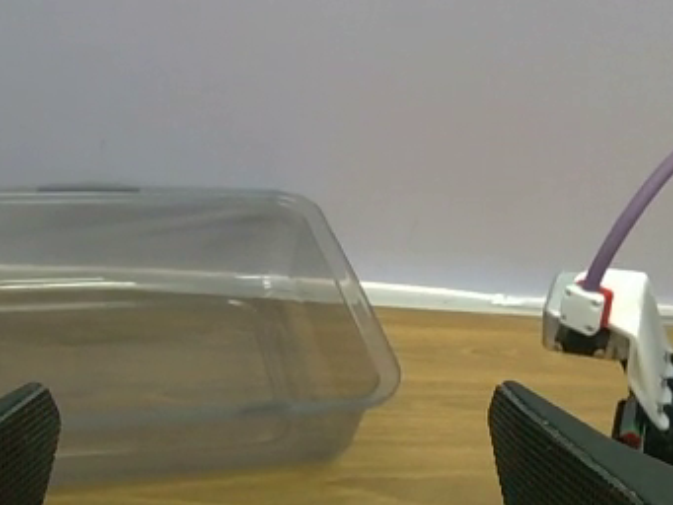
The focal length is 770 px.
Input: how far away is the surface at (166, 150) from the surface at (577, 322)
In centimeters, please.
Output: 45.6 centimeters
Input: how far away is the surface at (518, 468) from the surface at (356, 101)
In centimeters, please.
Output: 59.7 centimeters
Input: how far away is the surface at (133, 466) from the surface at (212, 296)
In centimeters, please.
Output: 24.5 centimeters
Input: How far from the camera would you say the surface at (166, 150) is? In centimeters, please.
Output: 70.8 centimeters
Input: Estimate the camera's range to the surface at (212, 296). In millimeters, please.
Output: 738 millimeters
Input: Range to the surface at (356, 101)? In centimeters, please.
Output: 70.4 centimeters
